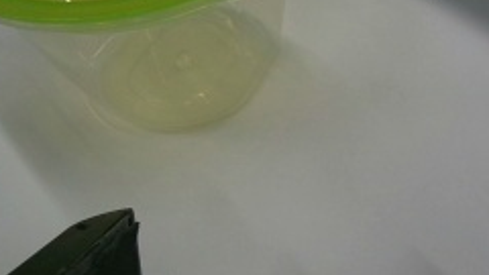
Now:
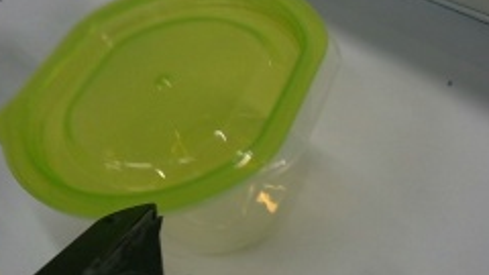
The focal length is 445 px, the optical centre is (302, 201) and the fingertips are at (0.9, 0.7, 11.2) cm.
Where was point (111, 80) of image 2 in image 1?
out of view
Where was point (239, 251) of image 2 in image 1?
[191, 129]
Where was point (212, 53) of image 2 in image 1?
out of view
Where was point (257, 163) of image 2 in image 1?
out of view
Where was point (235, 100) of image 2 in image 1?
out of view
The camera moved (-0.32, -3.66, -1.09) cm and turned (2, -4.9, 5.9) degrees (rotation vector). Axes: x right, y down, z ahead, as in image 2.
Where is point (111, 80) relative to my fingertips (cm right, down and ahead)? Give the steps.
In image 1: out of view, so can't triangulate
Estimated depth: about 15.2 cm
Right of the camera = (x - centre x) * depth / focal length = (111 - 302) * 15.2 / 445 = -6.5 cm
Down from the camera = (y - centre y) * depth / focal length = (80 - 201) * 15.2 / 445 = -4.1 cm
Offset = (right, down, depth) - fingertips = (-6.5, -4.1, 15.2) - (0.9, 0.7, 11.2) = (-7.4, -4.8, 4.0) cm
Between the fingers? no
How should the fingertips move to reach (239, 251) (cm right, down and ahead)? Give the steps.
In image 1: (191, 129)
Lens distortion: small
With the camera's turn undone = (191, 129) rotated by (-2, 4.9, -5.9) degrees = (225, 156)
Parallax in y = 156 - 251 = -95 px
Pixels from centre = 156 - 201 = -45 px
Depth = (focal length * move down - pixels from centre * move ahead) / parallax = (445 * (-3.66) - (-45) * (-1.09)) / (-95) = (-1628.7 - 49.05) / (-95) = -1677.75 / (-95) = 17.7 cm
Right of the camera = (x - centre x) * depth / focal length = (239 - 302) * 17.7 / 445 = -2.5 cm
Down from the camera = (y - centre y) * depth / focal length = (251 - 201) * 17.7 / 445 = 2.0 cm
Offset = (right, down, depth) - fingertips = (-2.5, 2.0, 17.7) - (0.9, 0.7, 11.2) = (-3.4, 1.3, 6.5) cm
Between the fingers? no
